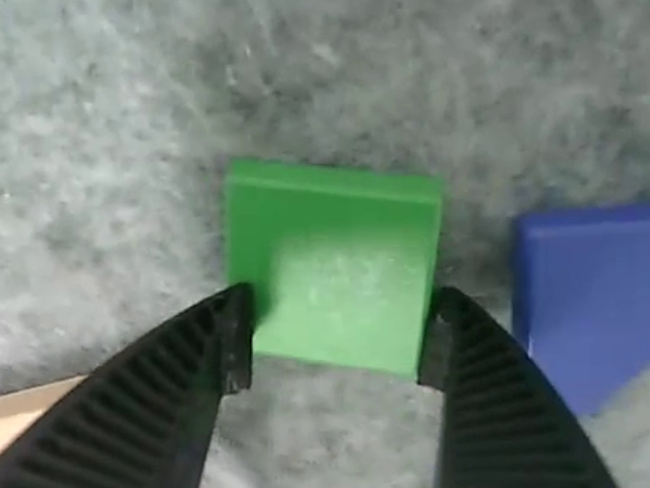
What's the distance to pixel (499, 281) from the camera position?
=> 5 inches
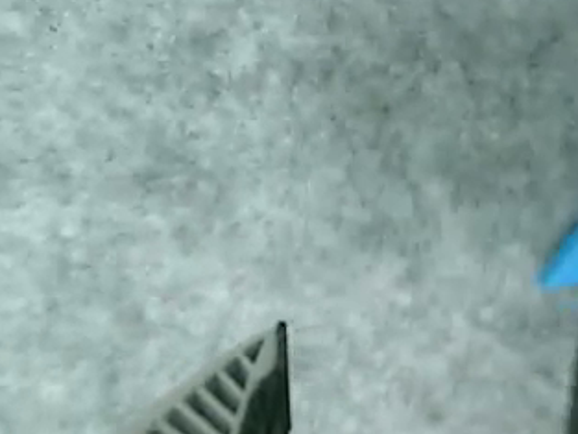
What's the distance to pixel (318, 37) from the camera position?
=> 6 inches
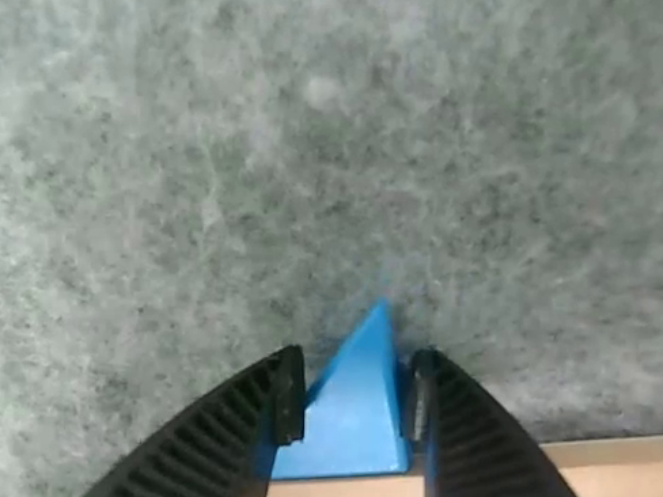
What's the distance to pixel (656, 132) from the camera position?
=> 4 inches
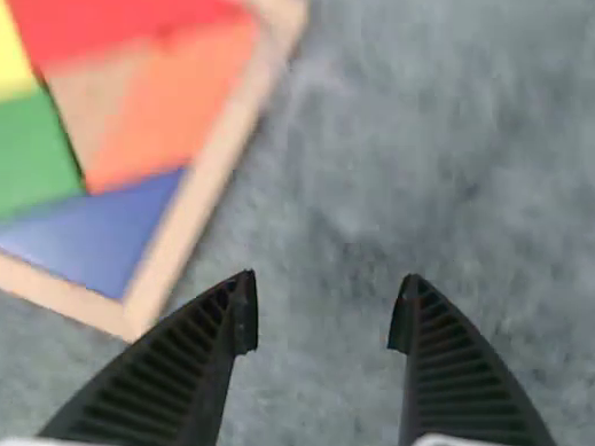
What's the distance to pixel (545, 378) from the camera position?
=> 7 inches
